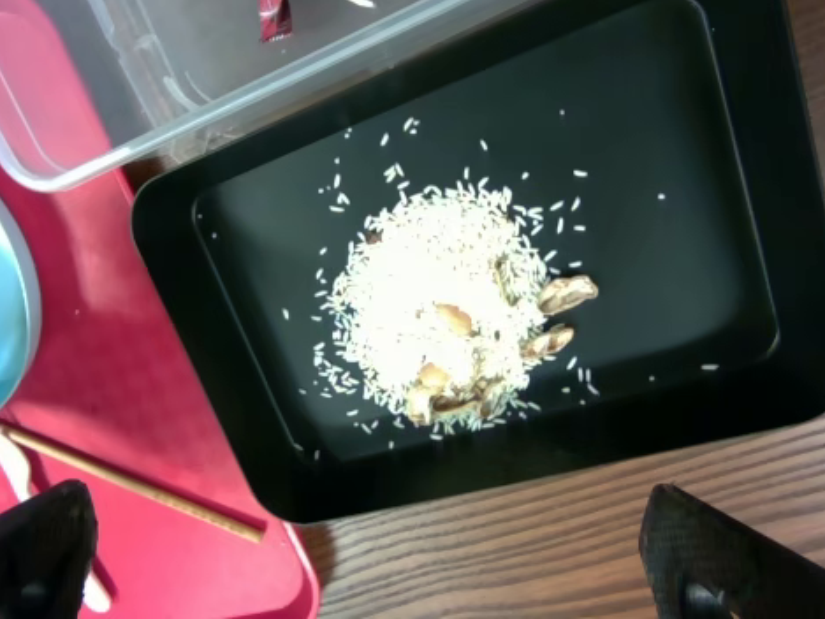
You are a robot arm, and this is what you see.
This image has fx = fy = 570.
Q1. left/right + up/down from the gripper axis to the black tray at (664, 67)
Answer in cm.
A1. right by 12.2 centimetres / up by 6.2 centimetres

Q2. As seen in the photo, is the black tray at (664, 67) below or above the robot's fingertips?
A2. above

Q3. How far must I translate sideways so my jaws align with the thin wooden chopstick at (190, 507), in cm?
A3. left by 11.0 centimetres

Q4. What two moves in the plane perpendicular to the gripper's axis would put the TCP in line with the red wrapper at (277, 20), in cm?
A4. left by 4.0 centimetres / up by 8.0 centimetres

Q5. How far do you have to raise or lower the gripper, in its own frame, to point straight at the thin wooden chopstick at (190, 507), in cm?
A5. down by 19.0 centimetres

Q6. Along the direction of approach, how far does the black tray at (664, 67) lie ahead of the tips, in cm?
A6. 18.2 centimetres

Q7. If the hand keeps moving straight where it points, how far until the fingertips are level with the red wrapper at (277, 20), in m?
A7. 0.204 metres

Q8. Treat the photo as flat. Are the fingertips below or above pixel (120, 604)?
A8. above

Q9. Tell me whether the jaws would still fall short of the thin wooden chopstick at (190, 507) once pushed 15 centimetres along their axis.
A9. yes

